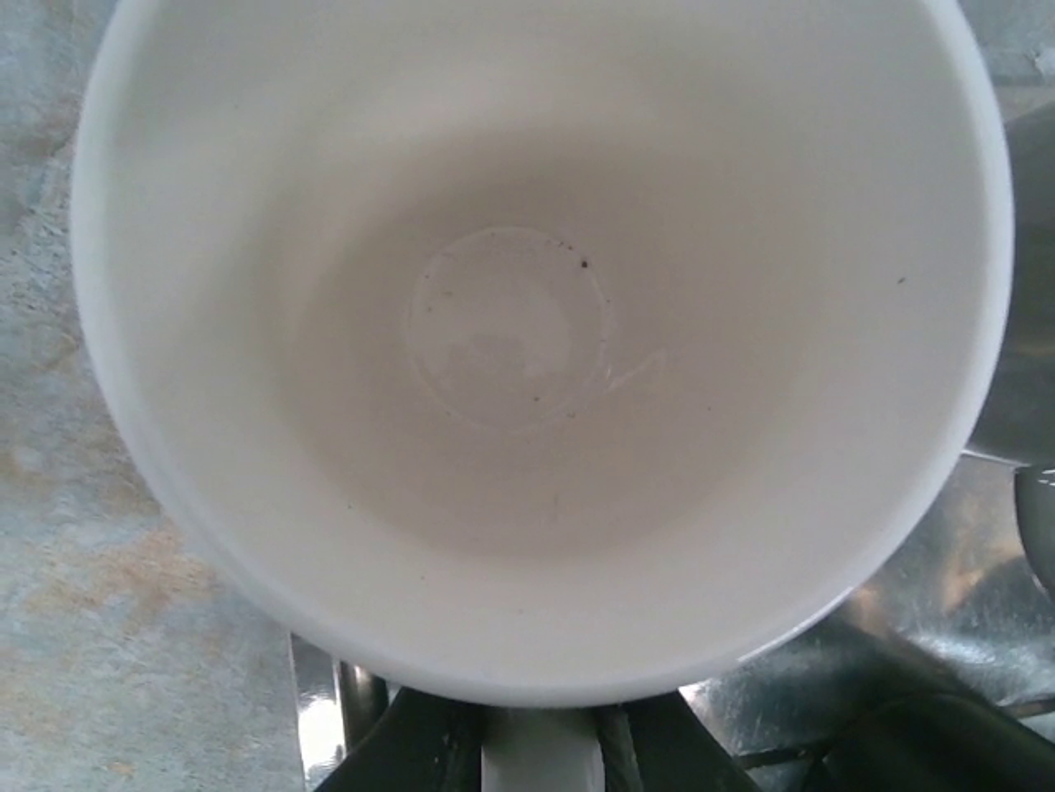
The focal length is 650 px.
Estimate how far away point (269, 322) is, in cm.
8.3
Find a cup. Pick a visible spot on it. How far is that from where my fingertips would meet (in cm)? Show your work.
Where the fingertips would meet: pixel (534, 621), depth ≈ 9.6 cm
Cup: pixel (528, 330), depth ≈ 14.0 cm
Ahead = object depth − fingertip depth = 14.0 − 9.6 = 4.4 cm
Right of the fingertips ≈ -0.1 cm
Down from the fingertips ≈ -4.8 cm
Distance = √(ahead² + right² + down²) = √(4.4² + (-0.1)² + (-4.8)²) = 6.5 cm
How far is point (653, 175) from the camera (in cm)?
10.3
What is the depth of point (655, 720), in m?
0.060
